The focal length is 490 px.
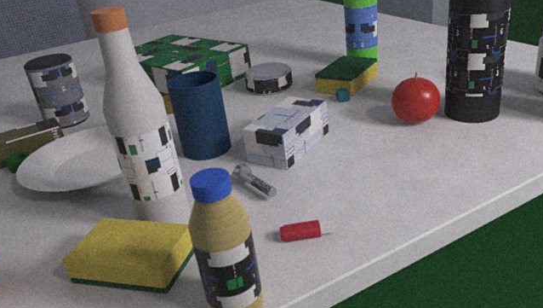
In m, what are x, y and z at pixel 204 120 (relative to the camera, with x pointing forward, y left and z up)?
(0.656, 0.088, 0.044)

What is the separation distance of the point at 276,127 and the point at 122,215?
0.213 metres

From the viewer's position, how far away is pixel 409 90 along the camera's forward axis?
66.8 centimetres

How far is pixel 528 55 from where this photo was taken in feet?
2.924

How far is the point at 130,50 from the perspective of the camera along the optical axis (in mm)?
477

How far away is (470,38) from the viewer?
62.8cm

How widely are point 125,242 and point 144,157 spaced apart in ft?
0.281

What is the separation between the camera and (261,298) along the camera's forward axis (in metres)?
0.424

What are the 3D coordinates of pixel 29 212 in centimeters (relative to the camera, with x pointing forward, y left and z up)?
(61.9, 29.6, -7.1)

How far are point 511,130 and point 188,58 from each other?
22.20 inches

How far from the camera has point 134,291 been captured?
1.525ft

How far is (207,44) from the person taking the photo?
3.244 ft

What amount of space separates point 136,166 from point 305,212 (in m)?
0.185

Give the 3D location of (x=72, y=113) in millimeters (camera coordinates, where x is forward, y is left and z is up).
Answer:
(841, 331, 68)

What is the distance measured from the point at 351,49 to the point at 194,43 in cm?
31.9

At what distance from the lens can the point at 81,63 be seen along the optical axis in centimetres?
120.8

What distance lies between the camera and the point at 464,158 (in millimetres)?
599
